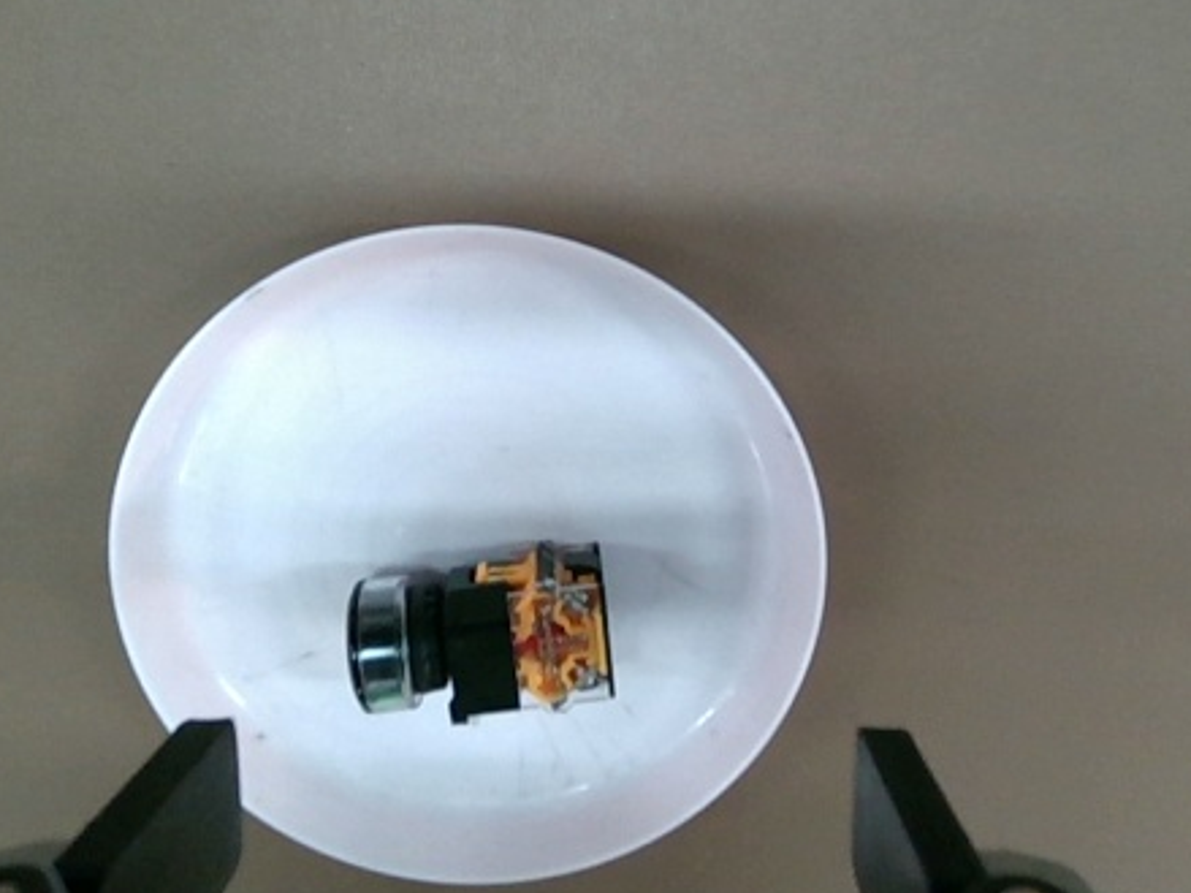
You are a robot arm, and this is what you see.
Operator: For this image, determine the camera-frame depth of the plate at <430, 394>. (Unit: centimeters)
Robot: Approximately 27.6 centimeters.
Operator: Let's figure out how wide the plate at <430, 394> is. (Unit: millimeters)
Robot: Approximately 183 millimeters.
